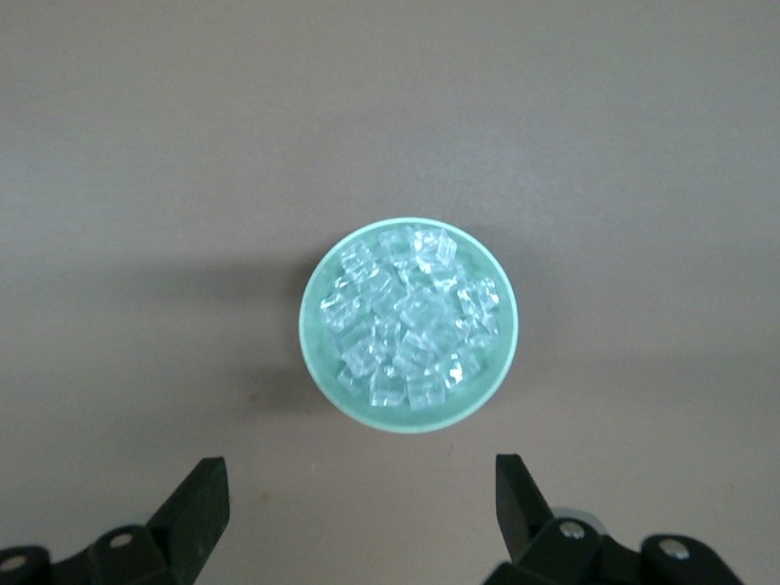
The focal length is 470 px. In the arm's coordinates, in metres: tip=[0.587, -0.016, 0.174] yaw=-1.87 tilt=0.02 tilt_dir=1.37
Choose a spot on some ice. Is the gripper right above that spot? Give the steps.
Ice: at (385, 393)
Going straight down, the gripper lands at: (377, 361)
Offset right in the image ~ 0.006 m
Offset up in the image ~ -0.021 m
Image right, in the arm's axes = (cos(yaw), sin(yaw)) = (cos(-1.87), sin(-1.87)) = (-0.295, -0.956)
Image up, in the arm's axes = (-sin(yaw), cos(yaw)) = (0.956, -0.295)
Move = offset right * image right + offset up * image up = 0.006 * (-0.295, -0.956) + (-0.021) * (0.956, -0.295) = (-0.022, 0.000) m
Target = tip + move = (0.587, -0.016) + (-0.022, 0.000) = (0.565, -0.016) m
Distance to move = sqrt((-0.022)**2 + 0.000**2) = 0.022 m
Lined up (within 0.02 m)? 0.022 >= 0.02, so no
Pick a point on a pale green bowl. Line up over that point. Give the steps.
Pale green bowl: at (475, 390)
Going straight down, the gripper lands at: (377, 361)
Offset right in the image ~ 0.062 m
Offset up in the image ~ -0.018 m
Image right, in the arm's axes = (cos(yaw), sin(yaw)) = (cos(-1.87), sin(-1.87)) = (-0.295, -0.956)
Image up, in the arm's axes = (-sin(yaw), cos(yaw)) = (0.956, -0.295)
Move = offset right * image right + offset up * image up = 0.062 * (-0.295, -0.956) + (-0.018) * (0.956, -0.295) = (-0.035, -0.054) m
Target = tip + move = (0.587, -0.016) + (-0.035, -0.054) = (0.552, -0.070) m
Distance to move = sqrt((-0.035)**2 + (-0.054)**2) = 0.064 m
Already lined up (within 0.02 m)? 0.064 >= 0.02, so no
